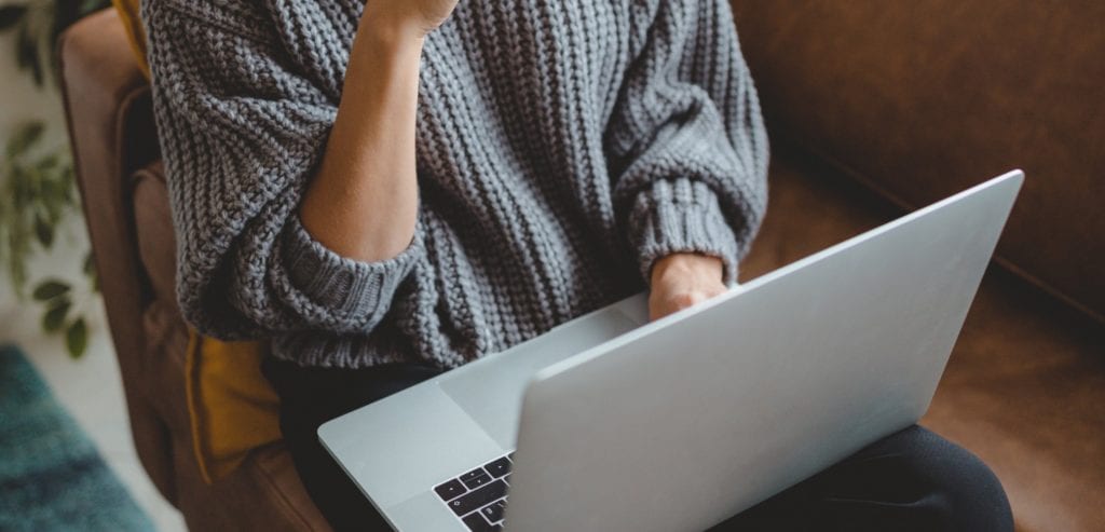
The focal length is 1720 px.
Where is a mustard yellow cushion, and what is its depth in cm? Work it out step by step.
Location: (228, 403)
Edges: (224, 342), (231, 472)
Apparent span = √((231 - 224)² + (472 - 342)²) = 130 px
Physical span ≈ 9.8 cm
Depth = focal length · physical span / apparent span = 1720 · 9.8 / 130 = 129.7 cm
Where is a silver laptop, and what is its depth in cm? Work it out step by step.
Location: (683, 392)
Edges: (368, 496), (981, 275)
Apparent span = √((981 - 368)² + (496 - 275)²) = 652 px
Physical span ≈ 37.3 cm
Depth = focal length · physical span / apparent span = 1720 · 37.3 / 652 = 98.4 cm
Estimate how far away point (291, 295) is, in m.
1.144
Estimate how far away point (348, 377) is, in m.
1.219
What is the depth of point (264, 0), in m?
1.142
